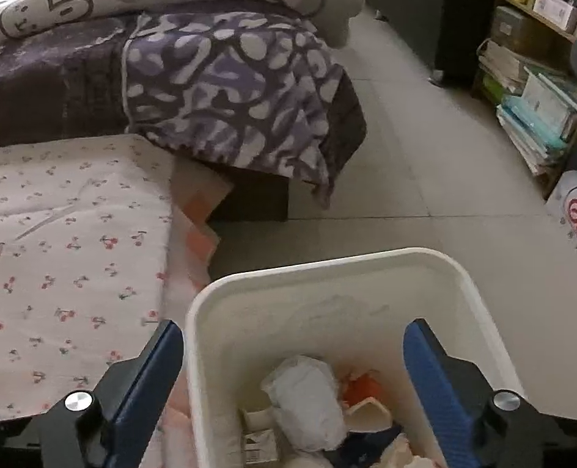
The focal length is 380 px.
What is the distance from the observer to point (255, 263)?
62.2 cm

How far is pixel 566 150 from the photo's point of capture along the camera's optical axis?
2.130ft

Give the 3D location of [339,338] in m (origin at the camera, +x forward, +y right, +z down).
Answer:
(0.373, 0.052, 0.107)

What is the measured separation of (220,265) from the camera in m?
0.619

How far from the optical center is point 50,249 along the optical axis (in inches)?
11.48

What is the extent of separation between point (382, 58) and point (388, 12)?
0.357 m

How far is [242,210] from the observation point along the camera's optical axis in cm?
65.3

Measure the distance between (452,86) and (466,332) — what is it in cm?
107.1

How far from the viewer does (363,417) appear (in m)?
0.377

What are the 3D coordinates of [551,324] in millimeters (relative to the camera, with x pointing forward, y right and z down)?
(535, 464, 162)

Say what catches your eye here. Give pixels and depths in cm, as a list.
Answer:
- purple quilt [204,90]: 42.0 cm
- white plastic bin [326,269]: 29.4 cm

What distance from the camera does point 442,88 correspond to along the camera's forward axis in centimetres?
108.4

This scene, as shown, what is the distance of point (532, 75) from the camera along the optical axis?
0.714 m

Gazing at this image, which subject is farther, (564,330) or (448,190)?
(448,190)

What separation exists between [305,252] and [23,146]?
476mm

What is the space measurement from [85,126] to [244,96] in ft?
0.717

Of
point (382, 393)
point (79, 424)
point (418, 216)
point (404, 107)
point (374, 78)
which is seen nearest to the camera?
point (79, 424)

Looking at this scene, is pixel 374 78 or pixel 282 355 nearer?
pixel 282 355
